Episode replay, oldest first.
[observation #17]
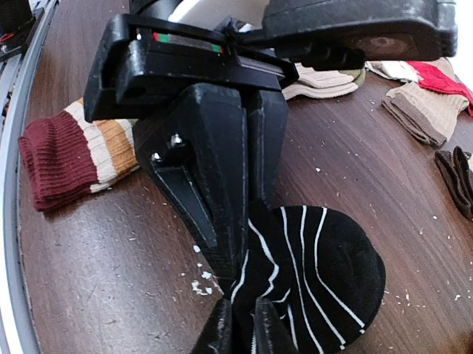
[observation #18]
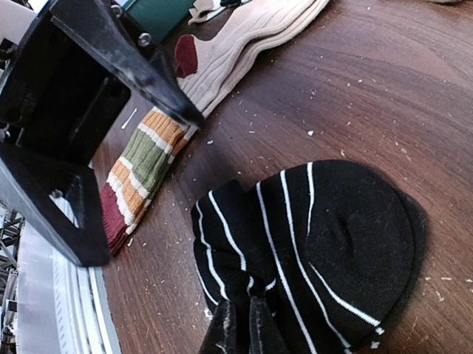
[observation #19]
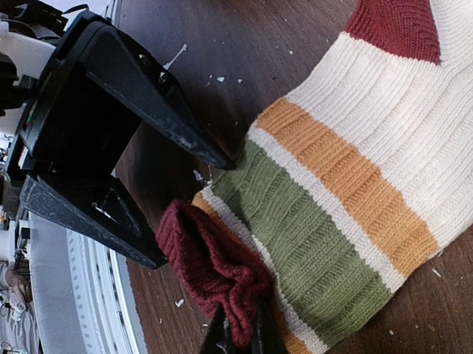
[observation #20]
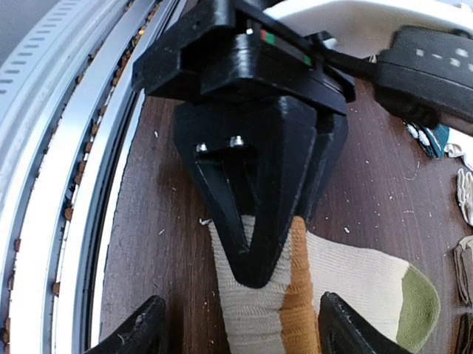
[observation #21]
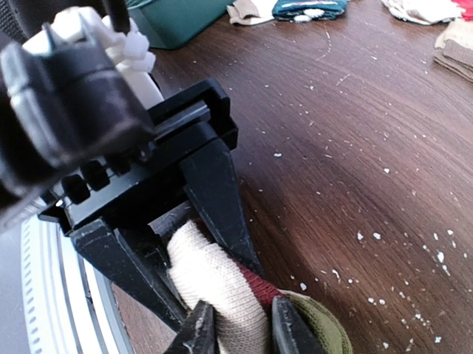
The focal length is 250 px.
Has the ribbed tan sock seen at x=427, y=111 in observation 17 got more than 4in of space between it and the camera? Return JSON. {"value": true}
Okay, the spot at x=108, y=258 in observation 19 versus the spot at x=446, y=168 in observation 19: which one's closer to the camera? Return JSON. {"value": "spot at x=446, y=168 in observation 19"}
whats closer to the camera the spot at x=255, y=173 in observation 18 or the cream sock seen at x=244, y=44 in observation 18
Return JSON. {"value": "spot at x=255, y=173 in observation 18"}
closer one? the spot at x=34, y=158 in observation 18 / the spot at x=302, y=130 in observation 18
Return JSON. {"value": "spot at x=34, y=158 in observation 18"}
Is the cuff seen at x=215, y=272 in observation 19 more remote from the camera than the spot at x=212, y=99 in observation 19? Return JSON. {"value": false}
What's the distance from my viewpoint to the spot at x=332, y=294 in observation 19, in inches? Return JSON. {"value_in": 2.8}
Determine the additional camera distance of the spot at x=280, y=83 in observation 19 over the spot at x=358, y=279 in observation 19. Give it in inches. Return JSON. {"value_in": 1.8}
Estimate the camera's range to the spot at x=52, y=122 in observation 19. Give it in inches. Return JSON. {"value_in": 3.6}
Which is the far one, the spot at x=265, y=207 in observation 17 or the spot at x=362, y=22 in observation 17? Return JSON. {"value": "spot at x=265, y=207 in observation 17"}
